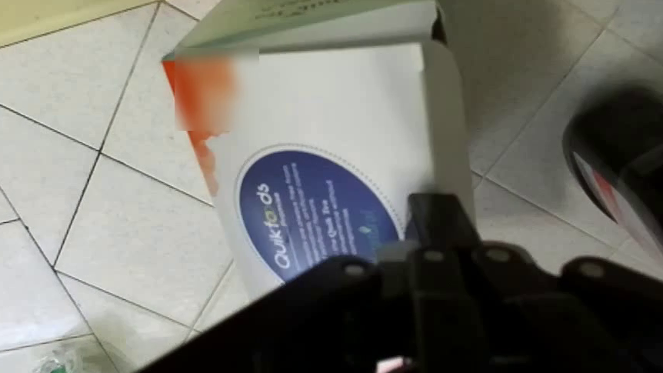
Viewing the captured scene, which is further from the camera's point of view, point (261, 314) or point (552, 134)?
point (552, 134)

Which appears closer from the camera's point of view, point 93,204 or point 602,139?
point 602,139

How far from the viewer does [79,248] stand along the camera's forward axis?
395mm

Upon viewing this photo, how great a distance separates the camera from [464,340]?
0.093 metres

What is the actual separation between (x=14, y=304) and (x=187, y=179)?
182 millimetres

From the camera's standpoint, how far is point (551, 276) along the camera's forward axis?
0.407 feet

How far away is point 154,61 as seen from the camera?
324 mm

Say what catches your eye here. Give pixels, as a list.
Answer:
- white tea box (323,109)

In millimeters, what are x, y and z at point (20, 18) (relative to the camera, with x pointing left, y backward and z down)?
(172, -309, -93)

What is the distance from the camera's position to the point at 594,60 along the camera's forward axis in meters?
0.316

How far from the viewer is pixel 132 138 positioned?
0.350 m

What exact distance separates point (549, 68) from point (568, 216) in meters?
0.104

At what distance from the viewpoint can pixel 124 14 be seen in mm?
310

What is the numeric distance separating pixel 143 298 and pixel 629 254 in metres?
0.342

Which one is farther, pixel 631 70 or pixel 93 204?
pixel 93 204

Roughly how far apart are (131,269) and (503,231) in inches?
10.23

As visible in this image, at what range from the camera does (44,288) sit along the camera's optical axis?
415mm

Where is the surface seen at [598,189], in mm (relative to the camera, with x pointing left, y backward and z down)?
(-146, -310, 2)
